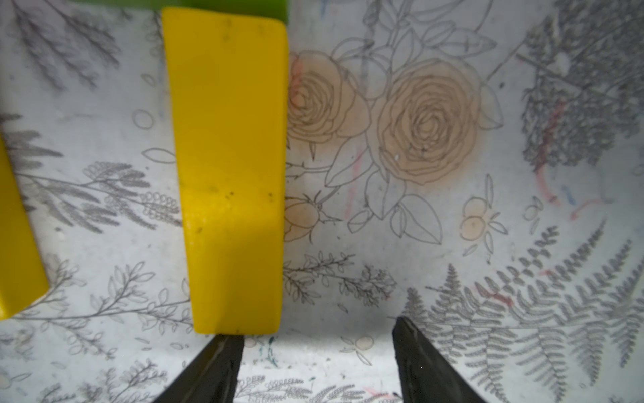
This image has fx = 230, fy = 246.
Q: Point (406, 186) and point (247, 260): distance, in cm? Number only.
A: 6.2
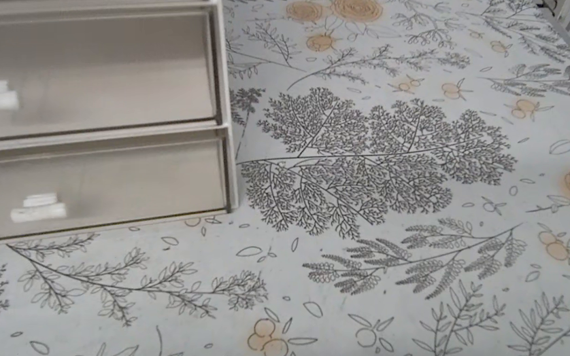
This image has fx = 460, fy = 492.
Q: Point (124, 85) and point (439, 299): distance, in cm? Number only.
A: 15.1
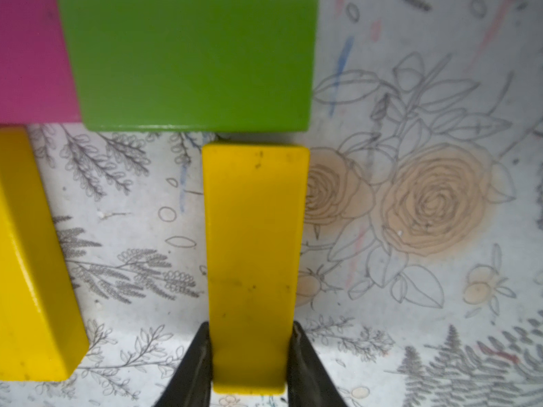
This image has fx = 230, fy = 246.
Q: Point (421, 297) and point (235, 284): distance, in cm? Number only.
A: 7.8
